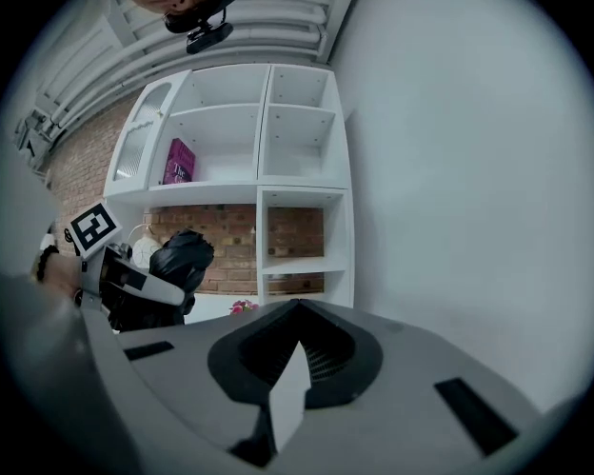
Question: Is the pink box at pixel [178, 161] more than 20 centimeters from where the picture was taken? Reply YES or NO.
Answer: YES

Question: Which of the surface at [189, 284] and the white shelves at pixel [298, 134] is at the greater distance from the camera?
Answer: the white shelves at pixel [298, 134]

Question: Give the depth of the surface at [292, 134] relative to the camera.
Answer: ~58.3 centimeters

Question: How far does the camera sit from the surface at [197, 138]?
Answer: ~53.4 centimeters

Question: Distance, the pink box at pixel [178, 161] to the white shelves at pixel [298, 134]?
Answer: ~55.5 centimeters

